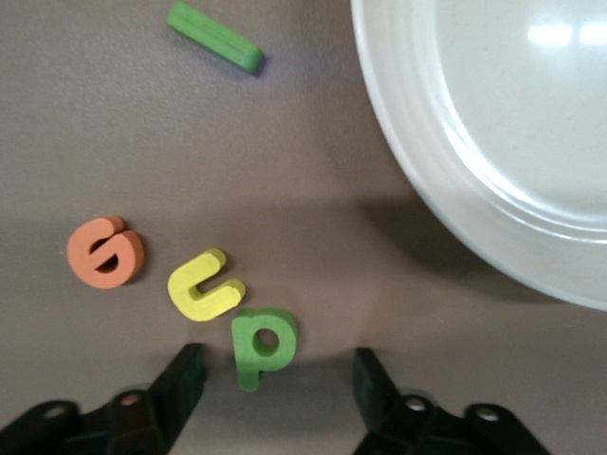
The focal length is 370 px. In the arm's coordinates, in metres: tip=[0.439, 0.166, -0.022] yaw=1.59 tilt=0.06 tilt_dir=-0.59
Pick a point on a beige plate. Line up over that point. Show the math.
Beige plate: pixel (531, 142)
Going straight down, the gripper lands at: (281, 362)
Offset right in the image ~ 0.089 m
Offset up in the image ~ 0.094 m
Image right, in the arm's axes = (cos(yaw), sin(yaw)) = (cos(1.59), sin(1.59)) = (-0.019, 1.000)
Image up, in the arm's axes = (-sin(yaw), cos(yaw)) = (-1.000, -0.019)
Move = offset right * image right + offset up * image up = 0.089 * (-0.019, 1.000) + 0.094 * (-1.000, -0.019) = (-0.096, 0.087) m
New position = tip + move = (0.439, 0.166) + (-0.096, 0.087) = (0.343, 0.253) m
Distance to move = sqrt((-0.096)**2 + 0.087**2) = 0.130 m
Lined up before the move (within 0.02 m)? 0.130 >= 0.02, so no
